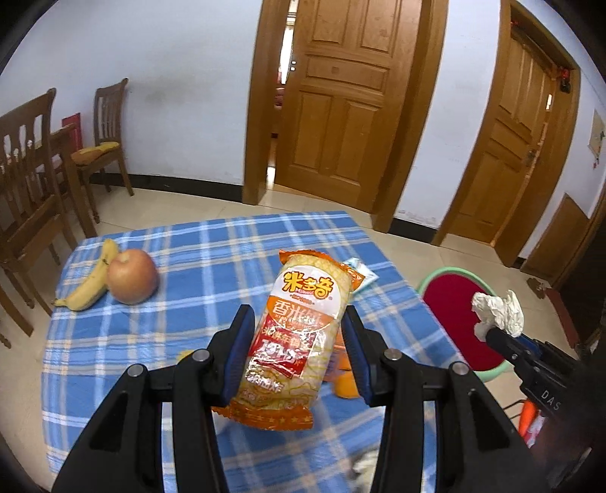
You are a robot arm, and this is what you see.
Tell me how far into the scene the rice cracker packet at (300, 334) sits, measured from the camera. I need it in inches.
3.9in
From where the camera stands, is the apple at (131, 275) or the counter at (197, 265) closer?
The apple
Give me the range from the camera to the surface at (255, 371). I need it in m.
0.090m
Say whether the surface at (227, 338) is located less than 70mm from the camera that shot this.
No
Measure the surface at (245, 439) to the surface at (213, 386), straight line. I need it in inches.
6.3in
